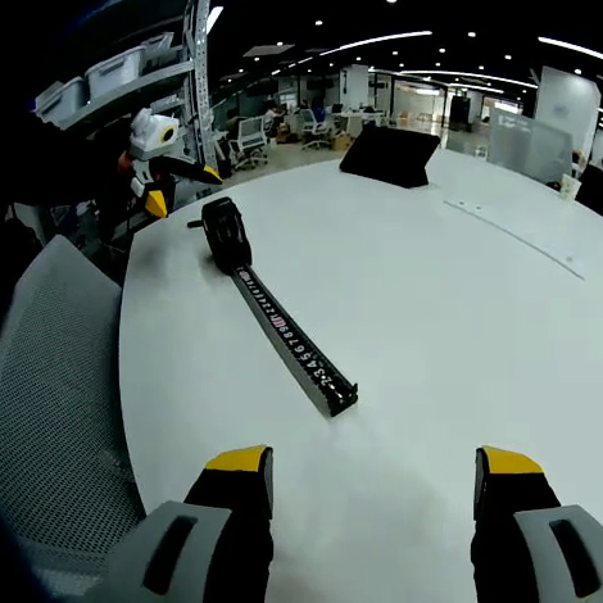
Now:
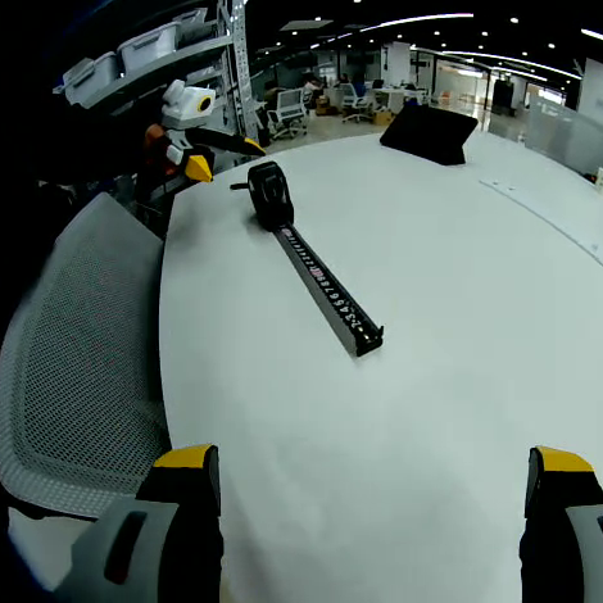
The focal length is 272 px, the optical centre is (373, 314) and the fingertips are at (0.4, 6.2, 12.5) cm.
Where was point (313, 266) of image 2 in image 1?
[274, 314]
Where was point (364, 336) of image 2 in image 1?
[336, 394]
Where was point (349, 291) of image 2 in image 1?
[315, 343]
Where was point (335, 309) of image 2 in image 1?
[301, 365]
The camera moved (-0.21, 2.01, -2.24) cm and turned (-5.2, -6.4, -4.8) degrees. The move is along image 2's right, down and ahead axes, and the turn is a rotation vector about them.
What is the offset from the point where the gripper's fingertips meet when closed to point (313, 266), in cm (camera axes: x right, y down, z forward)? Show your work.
Same point in image 1: (274, 314)
Lens distortion: small
Corrected for the turn = (274, 314) rotated by (5.2, 6.4, 4.8) degrees = (308, 283)
Shift in y = 283 - 266 = 17 px
Pixels from centre = 283 - 314 = -31 px
Depth = (focal length · move down - pixels from centre · move ahead) / shift = (272 · 2.01 - (-31) · (-2.24)) / 17 = (546.72 - 69.44) / 17 = 477.28 / 17 = 28.1 cm
Right of the camera ≈ -6.4 cm
Down from the camera ≈ -5.1 cm
From the fingertips = (right, down, depth) - fingertips = (-6.4, -5.1, 28.1) - (0.4, 6.2, 12.5) = (-6.8, -11.3, 15.6) cm
Between the fingers? no
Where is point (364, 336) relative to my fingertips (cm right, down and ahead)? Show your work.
Same point in image 1: (336, 394)
Lens distortion: too large to triangulate
Estimated depth ≈ 21.6 cm
Right of the camera = (x - centre x) · depth / focal length = (364 - 373) · 21.6 / 272 = -0.7 cm
Down from the camera = (y - centre y) · depth / focal length = (336 - 314) · 21.6 / 272 = 1.7 cm
From the fingertips = (right, down, depth) - fingertips = (-0.7, 1.7, 21.6) - (0.4, 6.2, 12.5) = (-1.1, -4.5, 9.1) cm
Between the fingers? no
